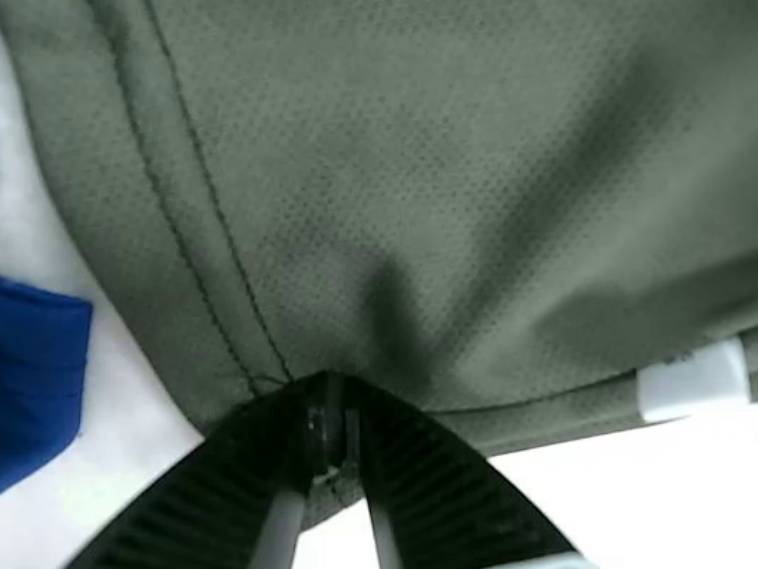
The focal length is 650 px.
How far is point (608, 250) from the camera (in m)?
0.133
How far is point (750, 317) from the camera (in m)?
0.147
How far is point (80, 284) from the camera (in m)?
0.146
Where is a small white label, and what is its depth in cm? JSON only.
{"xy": [707, 379], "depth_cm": 15.2}
